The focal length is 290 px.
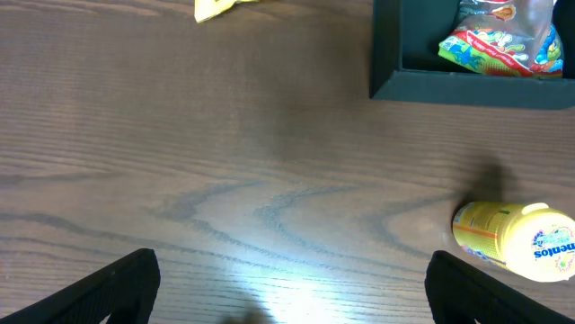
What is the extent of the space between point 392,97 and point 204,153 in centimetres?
20.6

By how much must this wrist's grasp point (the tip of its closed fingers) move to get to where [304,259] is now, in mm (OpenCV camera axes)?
(16, 67, 207)

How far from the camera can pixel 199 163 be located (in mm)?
312

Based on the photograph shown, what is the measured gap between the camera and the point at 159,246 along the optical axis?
1.005ft

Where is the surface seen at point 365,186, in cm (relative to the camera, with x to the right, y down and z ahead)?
(7.9, 2.6, 30.7)

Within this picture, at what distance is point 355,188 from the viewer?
0.31 meters

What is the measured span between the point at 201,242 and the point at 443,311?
26.3cm

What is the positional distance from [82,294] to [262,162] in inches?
9.81

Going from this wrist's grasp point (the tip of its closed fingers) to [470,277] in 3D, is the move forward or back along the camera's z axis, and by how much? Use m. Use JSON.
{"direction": "back", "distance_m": 0.022}

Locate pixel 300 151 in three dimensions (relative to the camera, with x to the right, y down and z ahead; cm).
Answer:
(1.1, -1.1, 31.1)

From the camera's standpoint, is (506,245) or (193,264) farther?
(193,264)

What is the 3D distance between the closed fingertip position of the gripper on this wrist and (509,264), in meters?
0.21

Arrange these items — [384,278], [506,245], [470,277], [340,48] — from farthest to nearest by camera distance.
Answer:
[340,48] → [384,278] → [506,245] → [470,277]

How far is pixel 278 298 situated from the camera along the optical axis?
30.0 centimetres

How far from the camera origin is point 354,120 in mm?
313

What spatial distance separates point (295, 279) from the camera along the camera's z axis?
0.30 meters

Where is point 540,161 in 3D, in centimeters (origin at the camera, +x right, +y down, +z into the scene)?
(26.6, -0.1, 30.6)

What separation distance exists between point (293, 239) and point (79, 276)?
23.0 cm

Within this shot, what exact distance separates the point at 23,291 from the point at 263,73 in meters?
0.34

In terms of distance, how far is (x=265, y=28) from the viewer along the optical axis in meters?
0.32

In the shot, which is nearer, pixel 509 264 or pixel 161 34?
pixel 509 264

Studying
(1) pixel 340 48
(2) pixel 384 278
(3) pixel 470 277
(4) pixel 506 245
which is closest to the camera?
(3) pixel 470 277

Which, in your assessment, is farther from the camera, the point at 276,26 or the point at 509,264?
the point at 276,26

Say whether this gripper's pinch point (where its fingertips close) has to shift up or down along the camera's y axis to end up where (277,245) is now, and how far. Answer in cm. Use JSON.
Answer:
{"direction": "down", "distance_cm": 5.2}

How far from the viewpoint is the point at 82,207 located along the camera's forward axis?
311mm

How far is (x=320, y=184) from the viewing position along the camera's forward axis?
0.31m

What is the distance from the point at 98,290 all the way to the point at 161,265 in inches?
10.40
